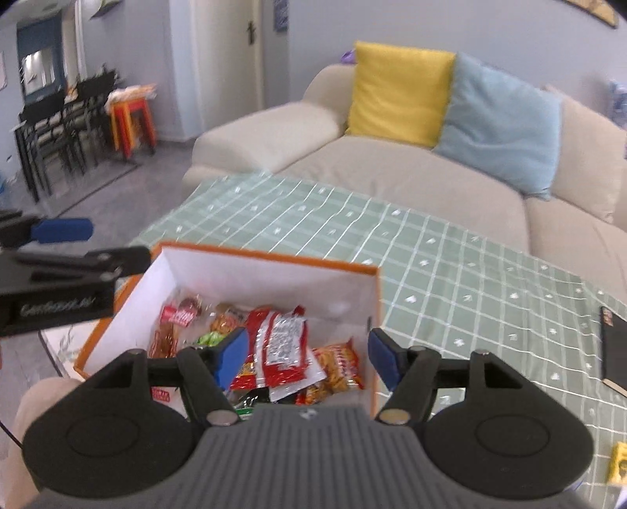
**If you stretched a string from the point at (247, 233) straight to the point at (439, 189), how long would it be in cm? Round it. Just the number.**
51

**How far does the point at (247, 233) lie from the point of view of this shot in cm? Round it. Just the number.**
58

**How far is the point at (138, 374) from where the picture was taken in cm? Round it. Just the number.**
7

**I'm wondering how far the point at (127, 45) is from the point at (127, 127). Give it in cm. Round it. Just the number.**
90

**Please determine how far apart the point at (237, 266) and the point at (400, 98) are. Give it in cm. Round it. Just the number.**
93

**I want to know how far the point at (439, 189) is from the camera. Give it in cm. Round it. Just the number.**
72

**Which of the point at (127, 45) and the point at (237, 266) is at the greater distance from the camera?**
point at (127, 45)

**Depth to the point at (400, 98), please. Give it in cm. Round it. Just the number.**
93

